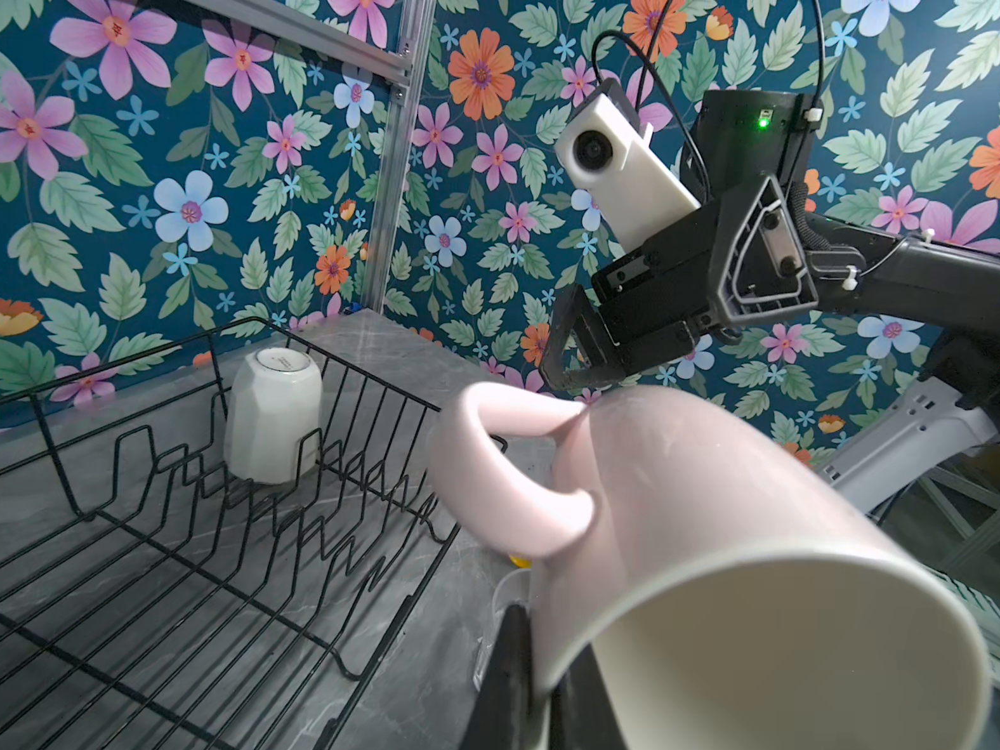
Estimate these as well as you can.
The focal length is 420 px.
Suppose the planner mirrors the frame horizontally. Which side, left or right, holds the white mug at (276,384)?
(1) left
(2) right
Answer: (2)
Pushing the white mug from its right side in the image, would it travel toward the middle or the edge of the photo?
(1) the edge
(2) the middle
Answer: (1)
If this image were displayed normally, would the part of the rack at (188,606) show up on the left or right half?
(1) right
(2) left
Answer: (2)
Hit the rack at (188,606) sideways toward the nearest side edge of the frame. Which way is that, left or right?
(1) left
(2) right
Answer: (1)
